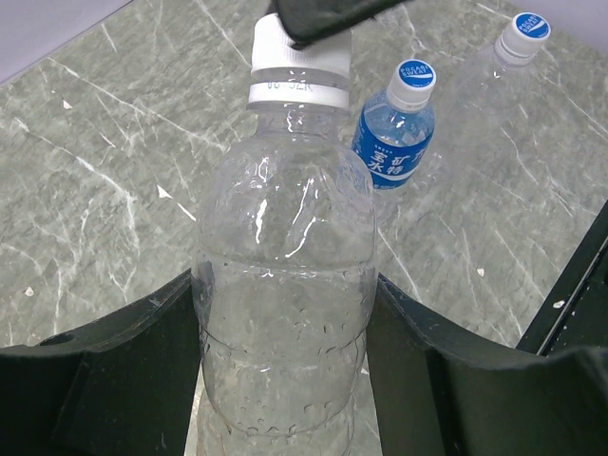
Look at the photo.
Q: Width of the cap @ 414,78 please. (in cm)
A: about 2.9 cm
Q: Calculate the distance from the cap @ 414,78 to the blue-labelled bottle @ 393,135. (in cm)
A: about 4.5 cm
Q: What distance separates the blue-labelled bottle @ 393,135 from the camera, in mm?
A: about 289 mm
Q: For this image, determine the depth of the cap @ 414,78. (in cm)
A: about 25.9 cm
